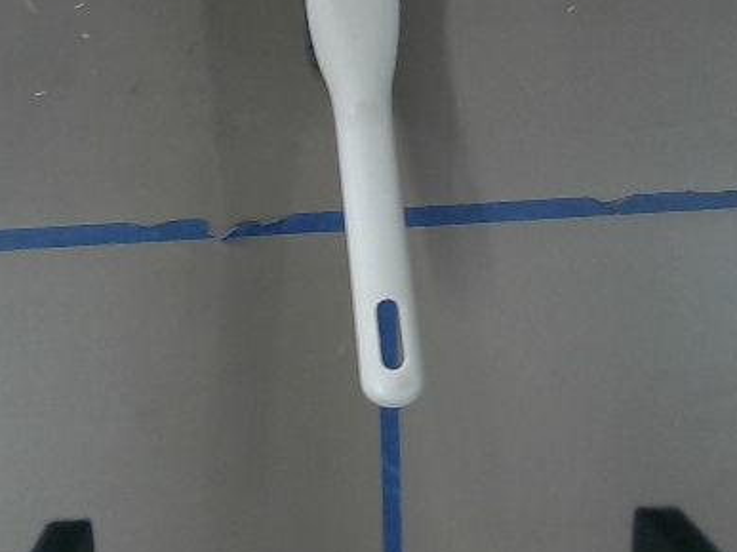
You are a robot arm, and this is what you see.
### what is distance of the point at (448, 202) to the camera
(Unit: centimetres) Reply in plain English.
Around 42.8 cm.

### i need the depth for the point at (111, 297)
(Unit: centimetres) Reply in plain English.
Depth: 41.0 cm.

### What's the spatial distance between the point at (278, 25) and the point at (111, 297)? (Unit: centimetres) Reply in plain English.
14.9 cm or so.

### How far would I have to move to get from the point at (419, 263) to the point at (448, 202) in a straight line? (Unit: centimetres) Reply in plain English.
Estimated: 3.2 cm.

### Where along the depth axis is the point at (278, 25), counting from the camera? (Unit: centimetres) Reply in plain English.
Somewhere near 39.5 cm.

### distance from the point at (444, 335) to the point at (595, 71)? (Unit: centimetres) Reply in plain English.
Around 14.6 cm, point to point.

